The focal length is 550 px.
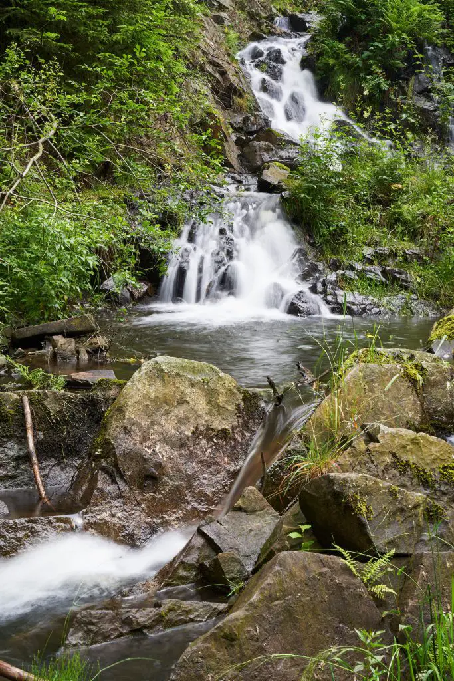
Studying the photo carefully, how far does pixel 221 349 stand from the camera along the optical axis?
741cm

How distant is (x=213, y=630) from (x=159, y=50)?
10673mm

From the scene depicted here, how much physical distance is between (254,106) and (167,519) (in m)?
16.4

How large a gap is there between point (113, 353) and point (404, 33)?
16435 mm

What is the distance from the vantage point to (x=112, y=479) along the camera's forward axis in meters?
3.86

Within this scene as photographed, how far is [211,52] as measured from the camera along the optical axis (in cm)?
1711

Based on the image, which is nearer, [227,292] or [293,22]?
[227,292]

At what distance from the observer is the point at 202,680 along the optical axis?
2.10m

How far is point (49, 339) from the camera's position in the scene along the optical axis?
6625 millimetres

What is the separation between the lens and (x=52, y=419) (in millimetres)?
4434

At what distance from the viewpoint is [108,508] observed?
3.73m

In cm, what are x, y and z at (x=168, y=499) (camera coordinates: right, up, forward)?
(-41, -113, 387)

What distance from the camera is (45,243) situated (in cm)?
648

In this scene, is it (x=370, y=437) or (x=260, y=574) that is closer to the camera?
(x=260, y=574)

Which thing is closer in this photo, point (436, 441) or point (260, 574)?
point (260, 574)

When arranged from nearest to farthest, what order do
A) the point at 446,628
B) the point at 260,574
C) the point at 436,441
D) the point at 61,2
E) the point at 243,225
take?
the point at 446,628 < the point at 260,574 < the point at 436,441 < the point at 61,2 < the point at 243,225

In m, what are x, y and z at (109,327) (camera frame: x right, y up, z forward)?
(-1.64, 0.18, 7.60)

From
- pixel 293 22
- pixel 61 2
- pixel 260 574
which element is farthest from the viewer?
pixel 293 22

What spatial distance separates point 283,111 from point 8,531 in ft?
57.4

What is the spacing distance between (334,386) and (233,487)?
3.60 ft

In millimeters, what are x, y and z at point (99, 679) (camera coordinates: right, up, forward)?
(-557, -1479, 2385)

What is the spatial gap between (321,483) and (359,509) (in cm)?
24

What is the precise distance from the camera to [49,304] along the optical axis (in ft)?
22.1
